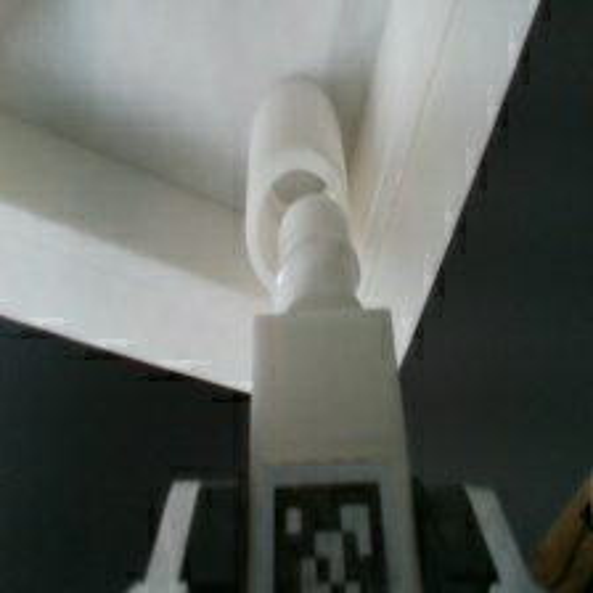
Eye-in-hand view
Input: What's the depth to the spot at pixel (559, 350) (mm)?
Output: ~195 millimetres
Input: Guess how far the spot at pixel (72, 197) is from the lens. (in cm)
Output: ~13.5 centimetres
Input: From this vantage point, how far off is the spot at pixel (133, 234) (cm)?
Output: ~13.7 centimetres
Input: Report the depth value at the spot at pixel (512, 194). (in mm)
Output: ~162 millimetres
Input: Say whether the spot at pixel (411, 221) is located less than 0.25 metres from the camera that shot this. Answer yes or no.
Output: yes
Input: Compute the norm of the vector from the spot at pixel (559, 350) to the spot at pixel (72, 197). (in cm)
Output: ~20.5 centimetres
